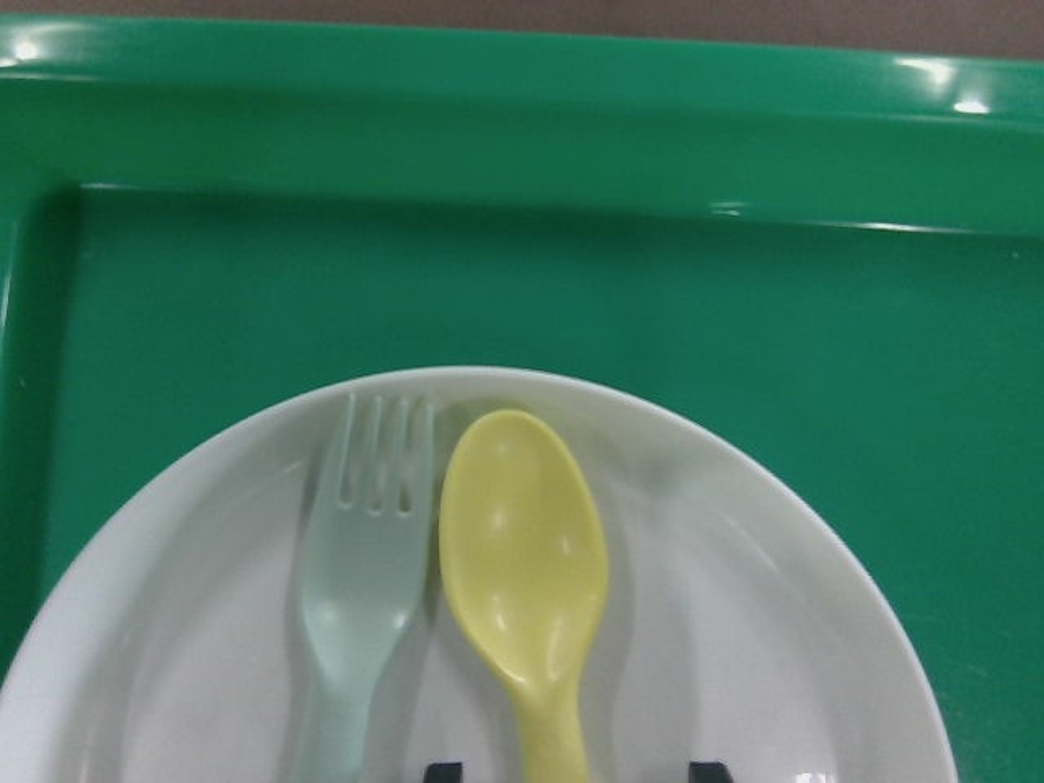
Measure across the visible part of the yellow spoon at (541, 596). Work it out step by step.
Actual size ≈ 3.2 cm
Endpoints: (447, 596), (604, 596)
Size in the image = 604 - 447 = 157 px
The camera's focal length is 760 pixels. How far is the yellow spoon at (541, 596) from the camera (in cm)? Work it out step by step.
Depth = focal length * actual size / size in the image = 760 * 3.2 / 157 = 15.5 cm
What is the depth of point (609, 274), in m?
0.172
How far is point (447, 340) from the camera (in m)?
0.172
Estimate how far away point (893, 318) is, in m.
0.171
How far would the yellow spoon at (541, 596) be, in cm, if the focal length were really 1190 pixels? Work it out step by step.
Depth = focal length * actual size / size in the image = 1190 * 3.2 / 157 = 24.3 cm
